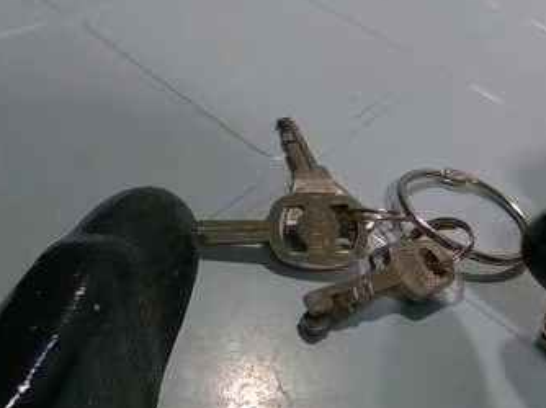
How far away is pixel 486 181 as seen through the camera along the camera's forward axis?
0.20 meters

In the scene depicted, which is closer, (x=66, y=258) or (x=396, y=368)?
(x=66, y=258)

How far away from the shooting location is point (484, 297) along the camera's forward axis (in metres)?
0.16

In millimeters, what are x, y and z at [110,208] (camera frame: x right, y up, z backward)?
(-22, 0, -95)

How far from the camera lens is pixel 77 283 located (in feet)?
0.24

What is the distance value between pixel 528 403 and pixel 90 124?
0.443ft

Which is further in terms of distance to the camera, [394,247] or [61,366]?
[394,247]

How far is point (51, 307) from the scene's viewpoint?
6.9cm

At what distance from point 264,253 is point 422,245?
4.0 centimetres

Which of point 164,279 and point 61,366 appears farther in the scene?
point 164,279

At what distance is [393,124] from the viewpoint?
0.22m

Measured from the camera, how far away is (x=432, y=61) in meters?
0.28

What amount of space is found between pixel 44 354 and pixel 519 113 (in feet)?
0.73

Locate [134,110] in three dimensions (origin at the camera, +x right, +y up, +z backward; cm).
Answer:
(-4.0, 2.8, -20.3)

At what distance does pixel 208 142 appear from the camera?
0.19 meters

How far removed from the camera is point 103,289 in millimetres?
73

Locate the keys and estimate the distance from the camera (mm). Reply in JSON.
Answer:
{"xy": [332, 229], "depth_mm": 163}

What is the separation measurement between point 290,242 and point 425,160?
0.221 ft
